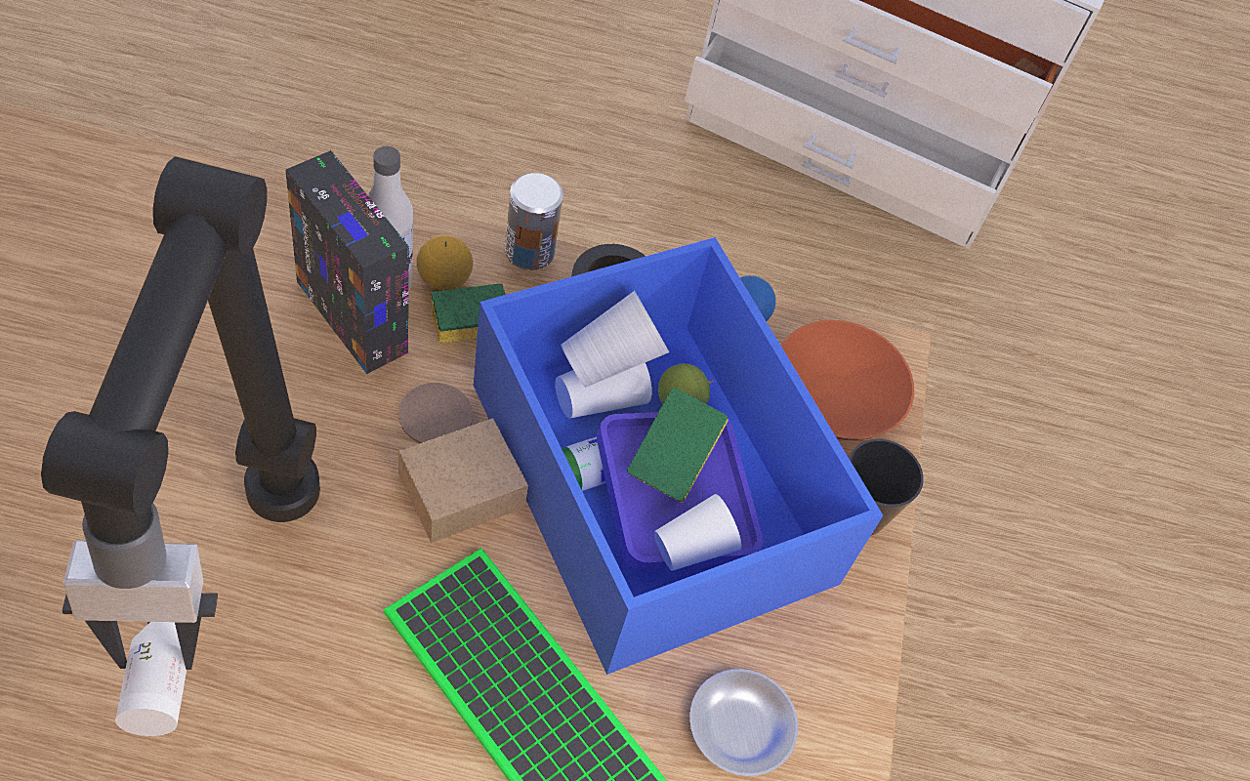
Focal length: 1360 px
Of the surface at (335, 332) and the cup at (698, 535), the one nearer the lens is the cup at (698, 535).
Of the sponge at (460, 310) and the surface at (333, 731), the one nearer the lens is the surface at (333, 731).
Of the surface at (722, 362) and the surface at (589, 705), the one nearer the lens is the surface at (589, 705).
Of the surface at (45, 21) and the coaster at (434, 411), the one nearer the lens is the coaster at (434, 411).
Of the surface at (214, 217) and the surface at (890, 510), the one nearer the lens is the surface at (214, 217).
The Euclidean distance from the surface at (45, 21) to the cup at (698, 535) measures 2.1 meters.
